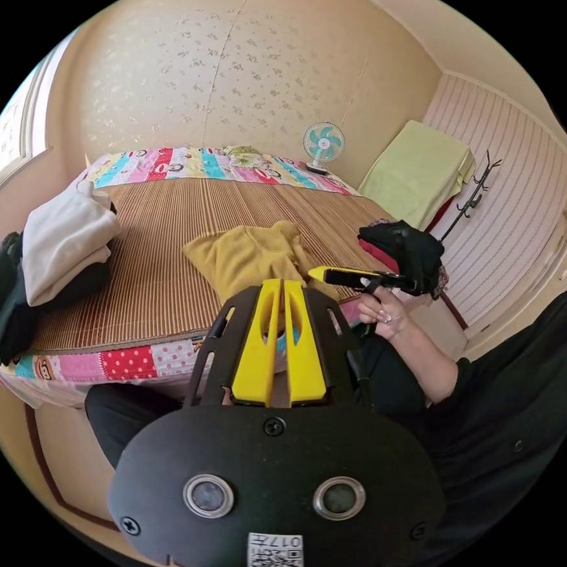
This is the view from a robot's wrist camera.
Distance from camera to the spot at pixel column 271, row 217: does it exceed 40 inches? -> no
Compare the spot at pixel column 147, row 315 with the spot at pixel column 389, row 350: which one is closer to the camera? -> the spot at pixel column 147, row 315
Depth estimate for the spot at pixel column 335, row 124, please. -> 59.6 inches
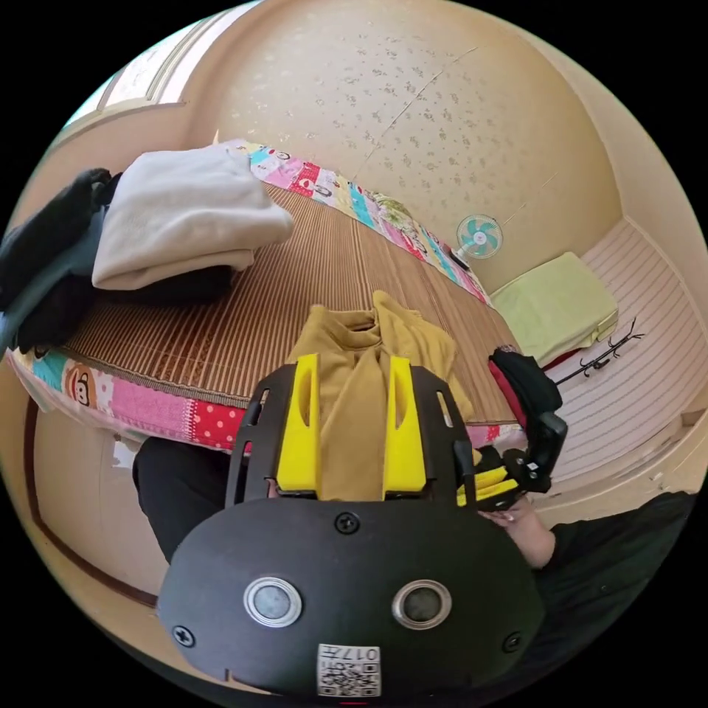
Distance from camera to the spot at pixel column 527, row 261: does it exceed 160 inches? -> no
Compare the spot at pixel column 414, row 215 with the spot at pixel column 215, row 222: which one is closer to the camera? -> the spot at pixel column 215, row 222
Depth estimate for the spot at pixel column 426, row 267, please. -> 40.3 inches
